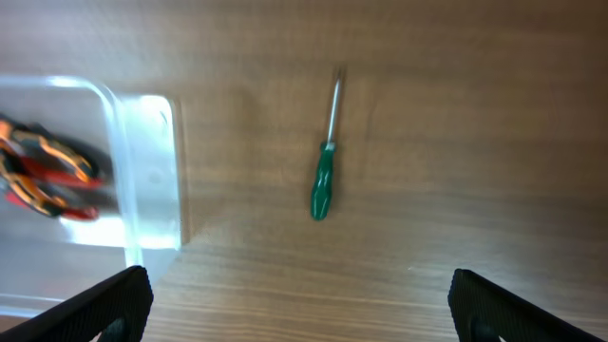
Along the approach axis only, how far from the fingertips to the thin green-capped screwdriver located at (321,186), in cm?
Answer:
About 17.4 centimetres along the axis.
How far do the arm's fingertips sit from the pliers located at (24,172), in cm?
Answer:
Around 35.0 centimetres, I'd say.
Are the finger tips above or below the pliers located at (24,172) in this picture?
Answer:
The finger tips appear below the pliers located at (24,172) in the picture.
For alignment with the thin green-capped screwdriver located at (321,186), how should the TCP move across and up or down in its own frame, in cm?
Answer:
Move 1.7 centimetres to the right and 5.7 centimetres down.
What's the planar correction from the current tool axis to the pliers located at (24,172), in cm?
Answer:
The in-plane displacement from the gripper axis to the pliers located at (24,172) amounts to 27.9 centimetres to the left and 5.8 centimetres down.
